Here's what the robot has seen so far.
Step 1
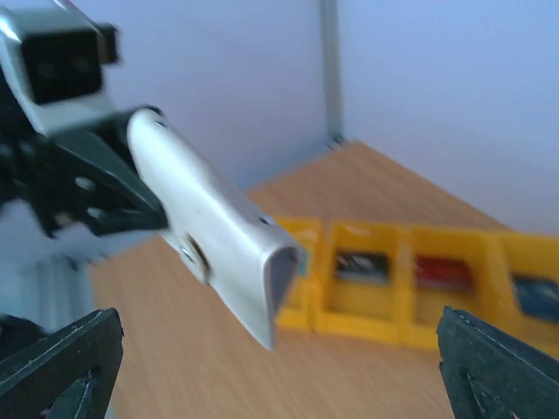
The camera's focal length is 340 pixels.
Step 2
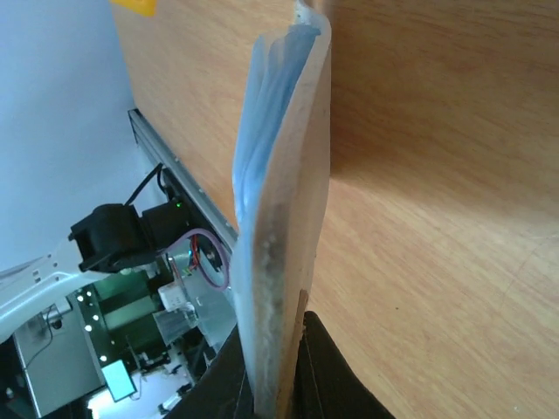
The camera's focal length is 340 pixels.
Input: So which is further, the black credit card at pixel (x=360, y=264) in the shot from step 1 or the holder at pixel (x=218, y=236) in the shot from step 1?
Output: the black credit card
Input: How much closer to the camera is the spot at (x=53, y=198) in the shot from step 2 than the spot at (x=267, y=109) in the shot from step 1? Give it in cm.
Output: 11.1 centimetres
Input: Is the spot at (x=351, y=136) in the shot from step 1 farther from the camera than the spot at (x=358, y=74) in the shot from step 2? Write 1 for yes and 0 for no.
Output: 1
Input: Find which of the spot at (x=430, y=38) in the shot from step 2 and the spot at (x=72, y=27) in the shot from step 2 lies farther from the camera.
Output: the spot at (x=72, y=27) in the shot from step 2
